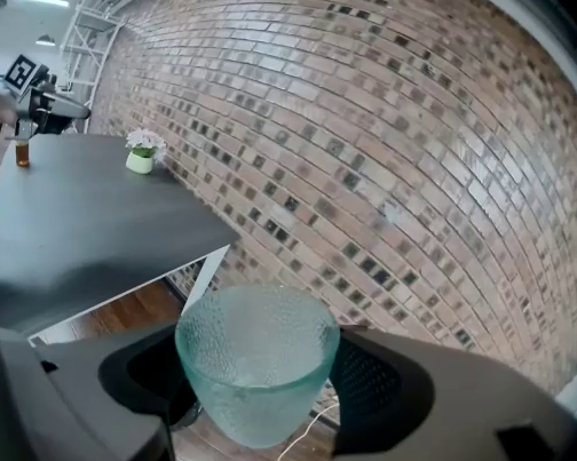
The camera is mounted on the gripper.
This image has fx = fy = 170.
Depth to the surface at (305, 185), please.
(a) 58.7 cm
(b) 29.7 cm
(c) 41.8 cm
a
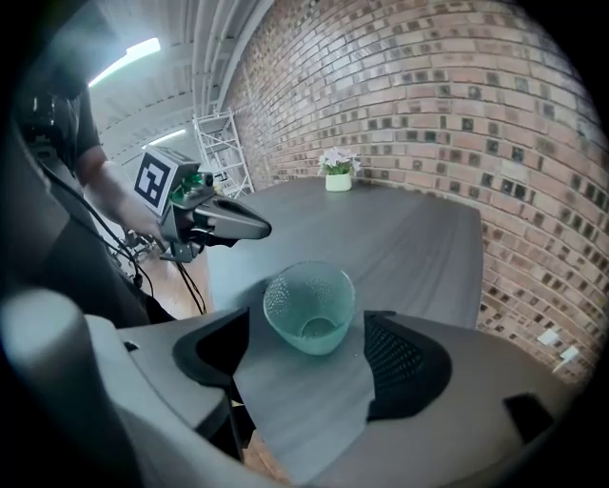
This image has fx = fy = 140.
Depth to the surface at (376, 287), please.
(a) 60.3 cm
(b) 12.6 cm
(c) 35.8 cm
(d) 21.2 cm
d
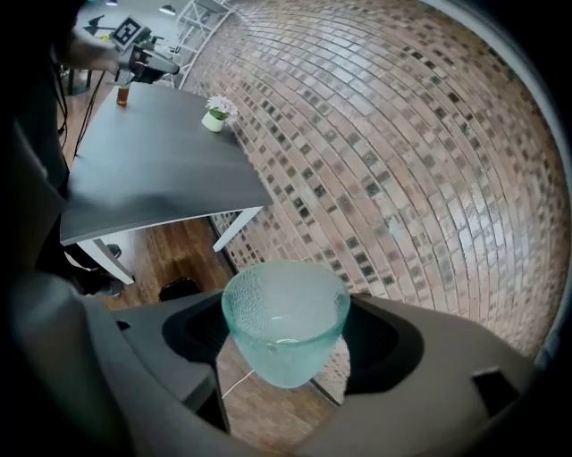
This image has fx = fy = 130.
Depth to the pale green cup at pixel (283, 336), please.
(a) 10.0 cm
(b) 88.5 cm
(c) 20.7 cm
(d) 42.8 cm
a
